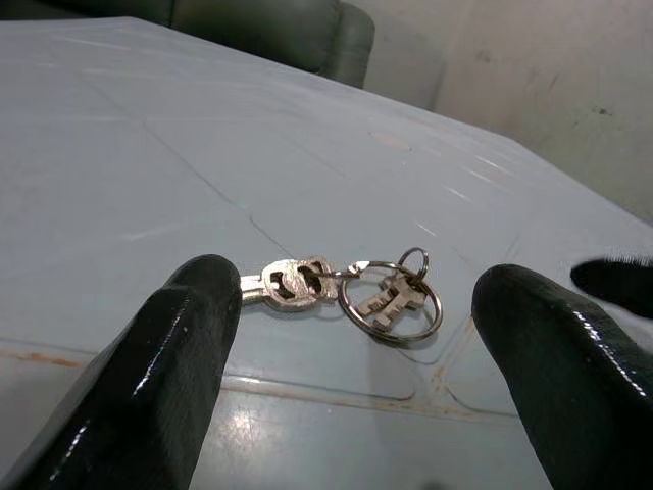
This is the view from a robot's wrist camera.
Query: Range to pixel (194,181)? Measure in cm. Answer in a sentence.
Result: Pixel (194,181) has a depth from the camera of 20.9 cm.
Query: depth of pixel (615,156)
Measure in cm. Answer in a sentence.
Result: Pixel (615,156) sits 89.7 cm from the camera.
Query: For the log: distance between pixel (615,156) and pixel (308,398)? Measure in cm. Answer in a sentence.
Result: Pixel (615,156) and pixel (308,398) sit about 102.7 cm from each other.
